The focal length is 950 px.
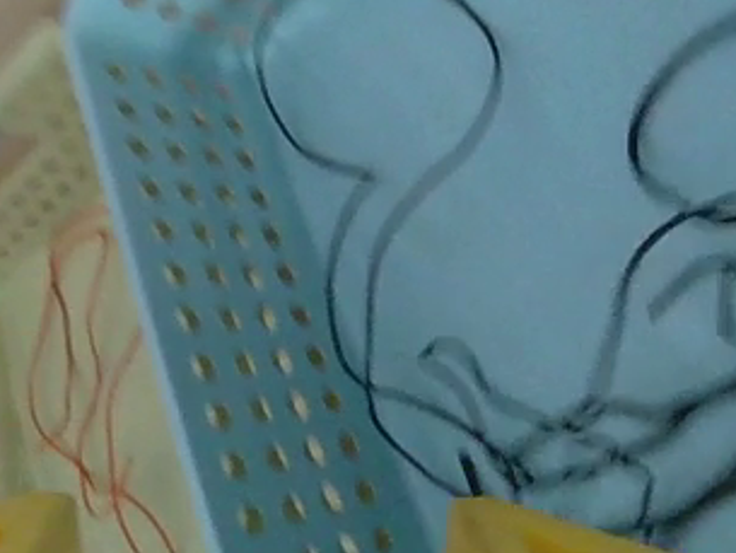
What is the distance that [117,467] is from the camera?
0.406 metres

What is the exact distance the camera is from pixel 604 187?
0.273 m

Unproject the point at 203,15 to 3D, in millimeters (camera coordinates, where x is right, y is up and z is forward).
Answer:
(-57, 90, 318)

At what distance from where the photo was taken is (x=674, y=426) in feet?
0.860

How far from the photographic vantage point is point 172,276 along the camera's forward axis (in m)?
0.284

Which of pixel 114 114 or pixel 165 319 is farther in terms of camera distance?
pixel 114 114

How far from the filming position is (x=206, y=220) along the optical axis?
11.85 inches

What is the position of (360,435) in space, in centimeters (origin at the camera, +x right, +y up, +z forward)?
(-0.3, -5.0, 30.7)

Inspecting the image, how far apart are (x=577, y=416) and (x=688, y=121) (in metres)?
0.086

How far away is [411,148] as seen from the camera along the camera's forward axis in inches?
12.26

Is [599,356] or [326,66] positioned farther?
[326,66]

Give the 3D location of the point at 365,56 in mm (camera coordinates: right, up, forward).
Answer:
(-1, 75, 322)

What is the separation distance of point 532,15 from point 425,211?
2.69 inches

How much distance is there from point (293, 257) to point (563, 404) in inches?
3.93

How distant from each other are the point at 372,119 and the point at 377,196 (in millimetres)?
26

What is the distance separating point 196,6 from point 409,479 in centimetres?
17.0

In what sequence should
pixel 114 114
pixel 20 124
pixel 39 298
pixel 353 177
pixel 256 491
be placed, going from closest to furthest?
pixel 256 491 < pixel 114 114 < pixel 353 177 < pixel 20 124 < pixel 39 298

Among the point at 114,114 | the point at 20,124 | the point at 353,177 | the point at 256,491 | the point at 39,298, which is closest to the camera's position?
the point at 256,491

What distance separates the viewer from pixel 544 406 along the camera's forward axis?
0.284m

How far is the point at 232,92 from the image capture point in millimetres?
340

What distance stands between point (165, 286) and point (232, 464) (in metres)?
0.055

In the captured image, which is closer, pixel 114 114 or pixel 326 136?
pixel 114 114

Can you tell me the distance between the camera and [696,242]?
0.258 metres
